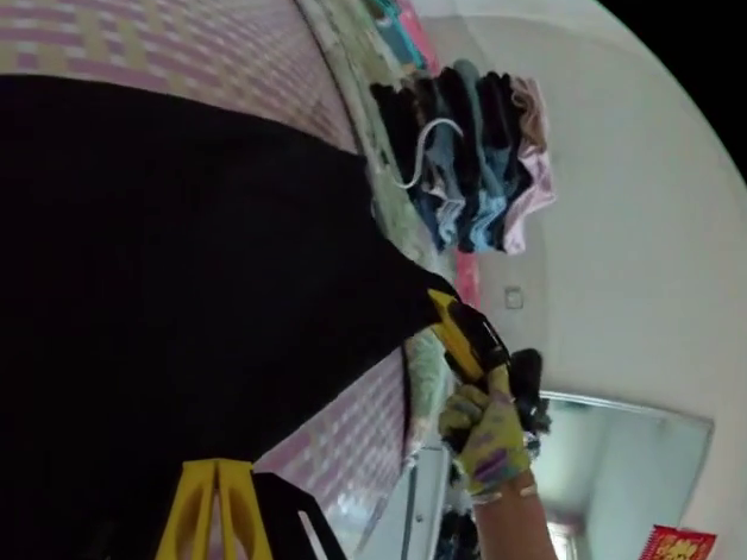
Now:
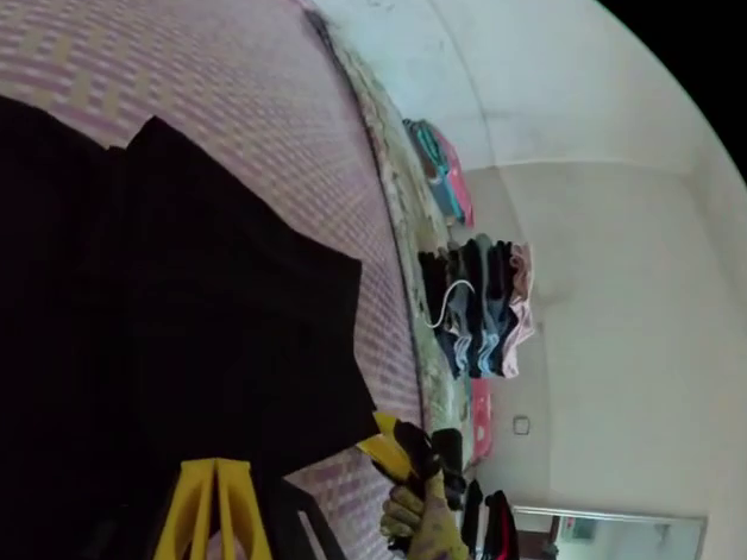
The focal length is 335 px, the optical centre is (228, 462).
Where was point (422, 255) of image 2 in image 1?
[377, 87]
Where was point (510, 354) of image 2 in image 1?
[517, 226]
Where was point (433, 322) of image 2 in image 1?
[406, 181]
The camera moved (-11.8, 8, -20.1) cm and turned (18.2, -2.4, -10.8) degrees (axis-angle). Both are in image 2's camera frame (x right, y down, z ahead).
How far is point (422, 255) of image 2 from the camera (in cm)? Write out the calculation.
Match in image 1: (377, 87)
Lens distortion: too large to triangulate
Estimated depth ≈ 66.5 cm
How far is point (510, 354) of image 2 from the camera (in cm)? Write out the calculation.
Match in image 1: (517, 226)
Lens distortion: too large to triangulate
Estimated depth ≈ 68.1 cm
